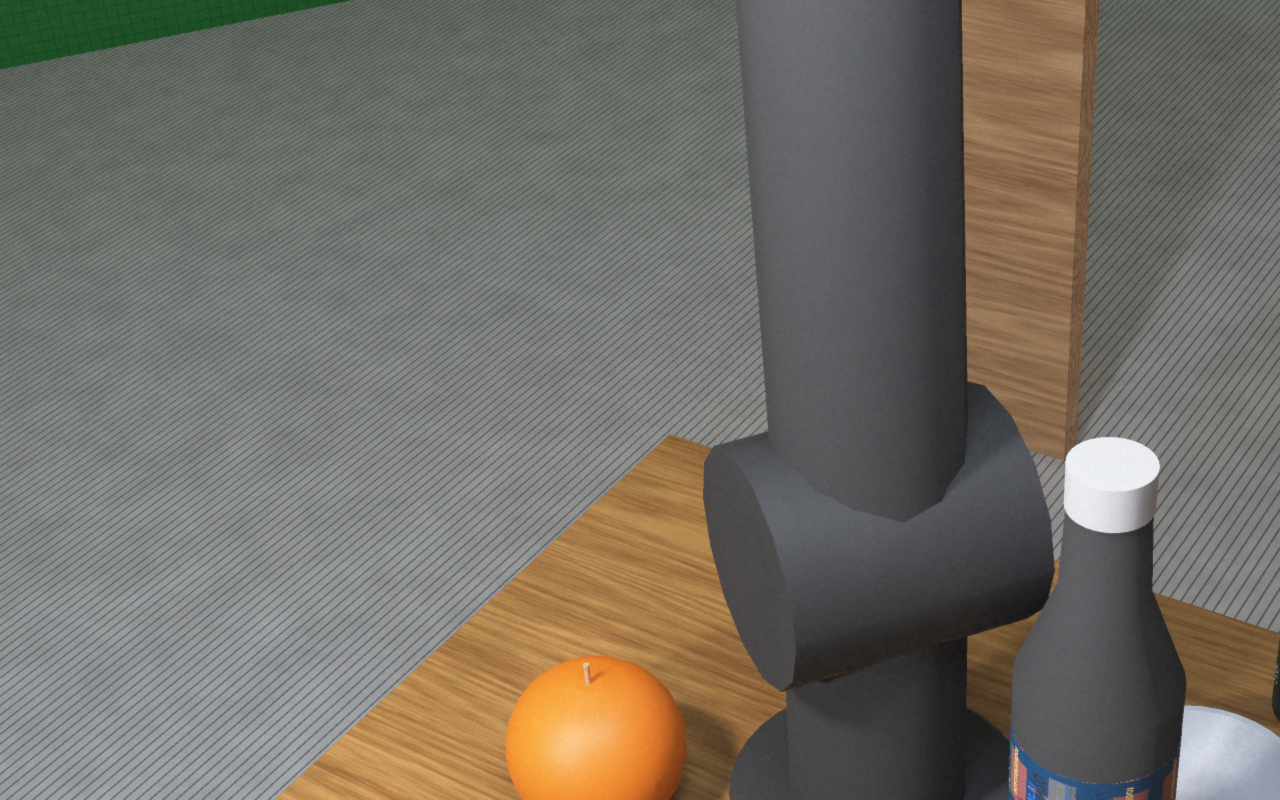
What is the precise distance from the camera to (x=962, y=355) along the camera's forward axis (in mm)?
685

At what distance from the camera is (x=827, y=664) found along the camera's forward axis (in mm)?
710

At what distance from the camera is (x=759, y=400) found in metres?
2.287

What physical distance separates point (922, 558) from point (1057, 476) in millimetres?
1466

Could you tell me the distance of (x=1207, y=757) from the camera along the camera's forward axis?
0.850 meters

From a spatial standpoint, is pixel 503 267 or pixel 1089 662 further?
pixel 503 267

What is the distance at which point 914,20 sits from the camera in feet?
1.992

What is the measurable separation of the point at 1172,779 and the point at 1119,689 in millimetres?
56

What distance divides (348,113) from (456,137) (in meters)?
0.203

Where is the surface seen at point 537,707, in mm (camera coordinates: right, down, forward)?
(-42, 127, 823)

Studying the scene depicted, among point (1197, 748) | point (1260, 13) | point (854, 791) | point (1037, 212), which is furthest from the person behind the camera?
point (1260, 13)

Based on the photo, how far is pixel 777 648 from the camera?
2.359 feet

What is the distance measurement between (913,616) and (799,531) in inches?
2.15

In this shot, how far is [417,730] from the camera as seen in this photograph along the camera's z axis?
91.2cm

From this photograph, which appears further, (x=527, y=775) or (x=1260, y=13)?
(x=1260, y=13)

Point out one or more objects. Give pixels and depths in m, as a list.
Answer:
- bottle (1100, 647): 0.674 m

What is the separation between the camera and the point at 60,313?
258.1 cm

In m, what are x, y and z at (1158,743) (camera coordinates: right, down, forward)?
(0.179, 0.119, 0.690)
